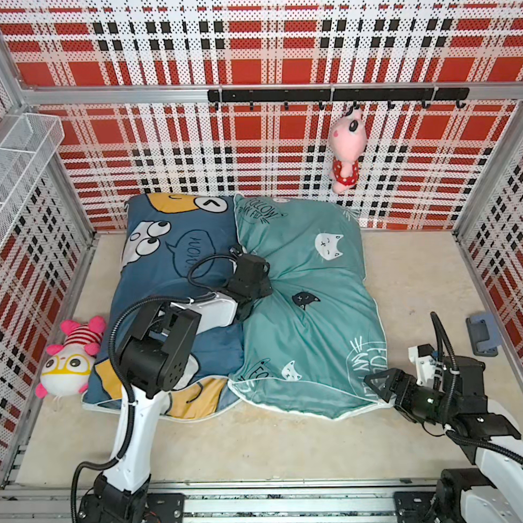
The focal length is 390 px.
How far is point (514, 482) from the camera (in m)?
0.52
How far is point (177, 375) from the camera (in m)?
0.60
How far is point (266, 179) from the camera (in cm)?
115.4
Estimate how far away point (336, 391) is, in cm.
89.1
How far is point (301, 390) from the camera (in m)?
0.91
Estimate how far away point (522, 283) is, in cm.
99.4
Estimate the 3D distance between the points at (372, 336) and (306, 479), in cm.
33.7
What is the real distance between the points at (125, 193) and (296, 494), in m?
0.92
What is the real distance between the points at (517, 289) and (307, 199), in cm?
61.4
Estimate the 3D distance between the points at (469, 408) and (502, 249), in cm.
59.9
